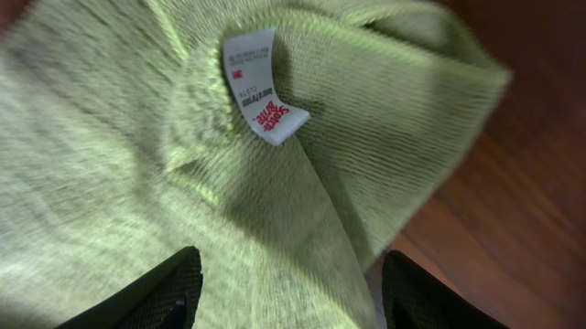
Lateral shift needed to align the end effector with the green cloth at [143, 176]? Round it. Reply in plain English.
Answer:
To be in line with the green cloth at [143, 176], the fingertips should slide 6 cm to the left.
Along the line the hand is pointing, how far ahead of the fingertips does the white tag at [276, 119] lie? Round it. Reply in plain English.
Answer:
The along-axis distance from the fingertips to the white tag at [276, 119] works out to 4 cm.
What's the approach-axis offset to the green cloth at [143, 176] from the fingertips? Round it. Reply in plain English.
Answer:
The green cloth at [143, 176] lies ahead of the gripper tips, along the gripper axis, by 4 cm.
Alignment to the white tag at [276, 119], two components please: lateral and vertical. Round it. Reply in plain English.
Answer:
The in-plane displacement between the gripper axis and the white tag at [276, 119] amounts to 1 cm to the left and 4 cm up.
